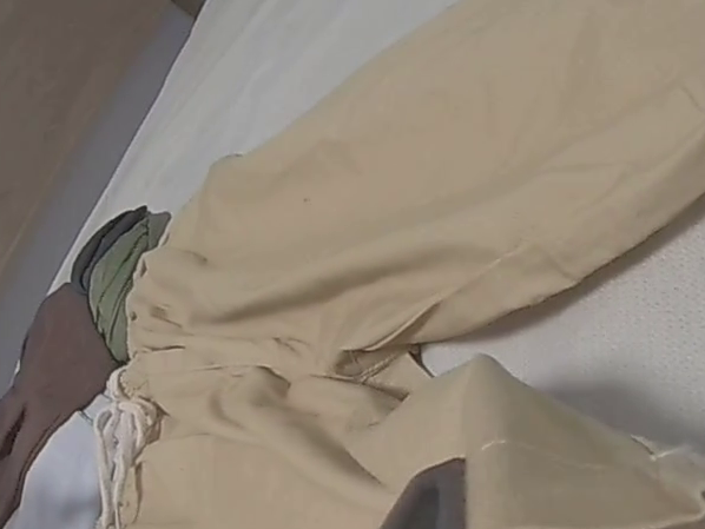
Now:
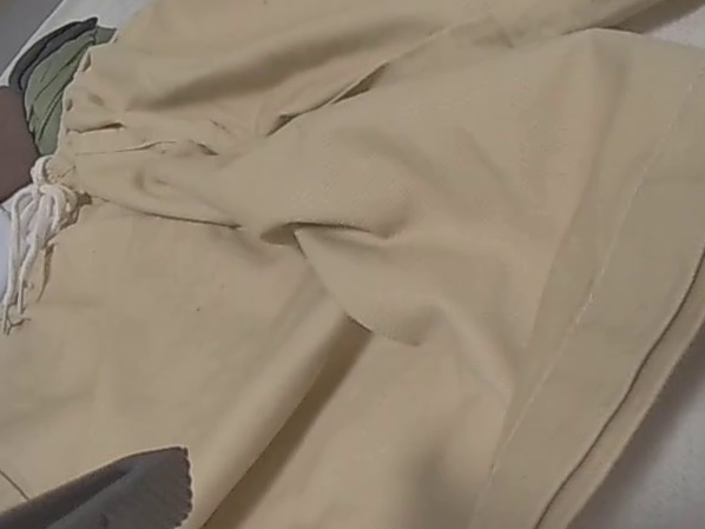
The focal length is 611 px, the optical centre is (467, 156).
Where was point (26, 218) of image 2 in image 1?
[109, 433]
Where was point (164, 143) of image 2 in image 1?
[232, 367]
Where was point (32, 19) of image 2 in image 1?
[84, 203]
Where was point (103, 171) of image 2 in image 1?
[177, 393]
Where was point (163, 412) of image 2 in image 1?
out of view
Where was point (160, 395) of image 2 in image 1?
out of view
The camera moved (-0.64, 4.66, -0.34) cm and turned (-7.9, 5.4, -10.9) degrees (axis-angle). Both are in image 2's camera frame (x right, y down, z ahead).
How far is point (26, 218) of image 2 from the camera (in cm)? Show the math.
Match in image 1: (109, 433)
Lens distortion: too large to triangulate
Estimated depth ≈ 34.9 cm
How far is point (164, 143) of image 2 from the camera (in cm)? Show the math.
Match in image 1: (232, 367)
Lens distortion: too large to triangulate
Estimated depth ≈ 29.4 cm
